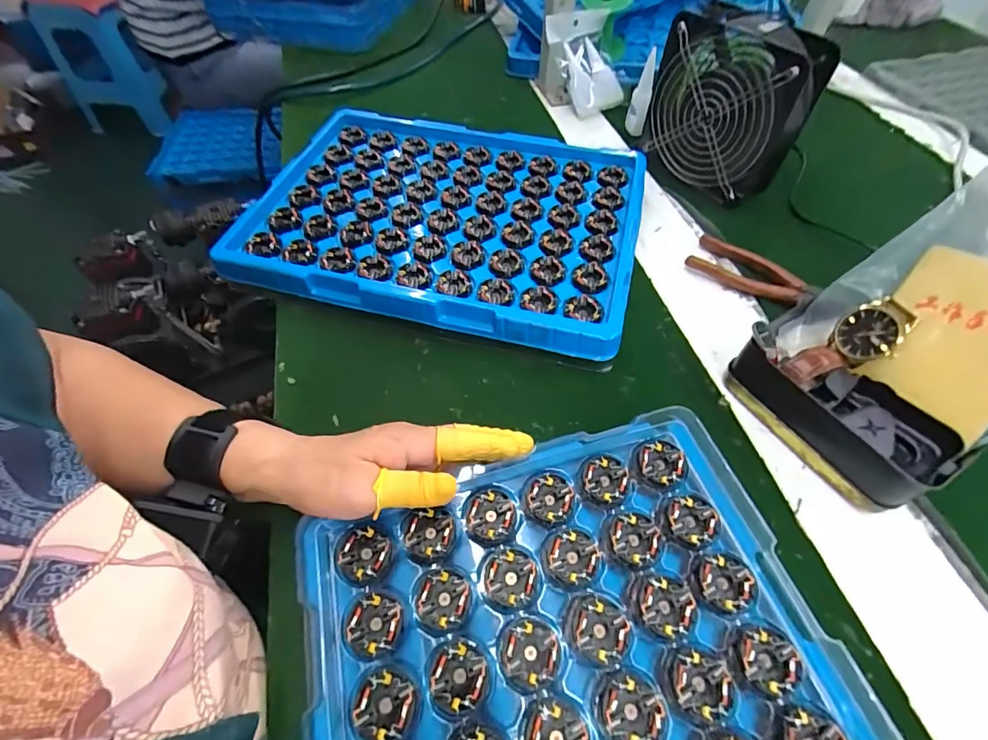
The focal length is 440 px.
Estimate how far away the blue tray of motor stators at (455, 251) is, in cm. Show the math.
Opposite edges: (220, 238), (627, 306)
Physical size ≈ 42.6 cm
Size in the image = √((627 − 220)² + (306 − 238)²) = 413 px
Distance = focal length × physical size / size in the image = 440 × 42.6 / 413 = 45.4 cm
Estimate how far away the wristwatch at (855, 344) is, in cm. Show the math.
Opposite edges: (796, 384), (907, 310)
Physical size ≈ 9.4 cm
Size in the image = √((907 − 796)² + (384 − 310)²) = 133 px
Distance = focal length × physical size / size in the image = 440 × 9.4 / 133 = 31.1 cm
